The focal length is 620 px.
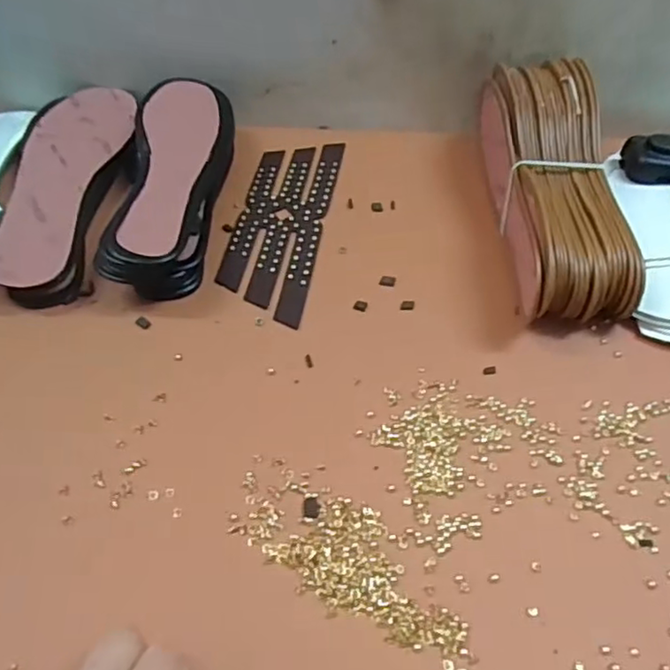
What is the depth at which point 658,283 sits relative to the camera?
45.4cm

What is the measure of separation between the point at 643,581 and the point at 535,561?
0.058 meters

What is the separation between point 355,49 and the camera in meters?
0.544

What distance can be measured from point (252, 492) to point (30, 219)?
0.853ft

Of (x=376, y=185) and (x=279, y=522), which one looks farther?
(x=376, y=185)

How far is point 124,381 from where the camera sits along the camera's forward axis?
0.397 m

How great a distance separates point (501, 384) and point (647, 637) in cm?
16.2

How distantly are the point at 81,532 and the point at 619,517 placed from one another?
0.982ft

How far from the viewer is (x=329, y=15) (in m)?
0.525

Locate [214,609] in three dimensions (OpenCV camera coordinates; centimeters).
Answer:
(-6.1, 13.8, 31.2)

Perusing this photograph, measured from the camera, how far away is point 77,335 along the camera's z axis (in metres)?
0.415

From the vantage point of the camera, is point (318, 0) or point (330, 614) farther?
point (318, 0)

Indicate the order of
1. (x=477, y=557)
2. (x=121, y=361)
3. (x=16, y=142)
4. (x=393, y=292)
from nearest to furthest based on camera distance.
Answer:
(x=477, y=557) → (x=121, y=361) → (x=393, y=292) → (x=16, y=142)

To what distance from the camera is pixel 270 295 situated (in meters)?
0.448

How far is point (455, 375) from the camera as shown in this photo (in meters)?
0.415

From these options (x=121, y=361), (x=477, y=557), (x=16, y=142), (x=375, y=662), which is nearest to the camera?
(x=375, y=662)

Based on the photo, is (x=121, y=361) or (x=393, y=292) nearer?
(x=121, y=361)

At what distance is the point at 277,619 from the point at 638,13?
548 mm

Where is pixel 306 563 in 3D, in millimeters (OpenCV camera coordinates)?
(-15, 121, 330)

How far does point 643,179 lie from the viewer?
1.742 ft

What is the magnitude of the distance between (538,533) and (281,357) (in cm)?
19.1

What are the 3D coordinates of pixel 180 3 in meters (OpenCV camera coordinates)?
(-0.128, -0.275, 0.514)

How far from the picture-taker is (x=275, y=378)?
40.6 cm
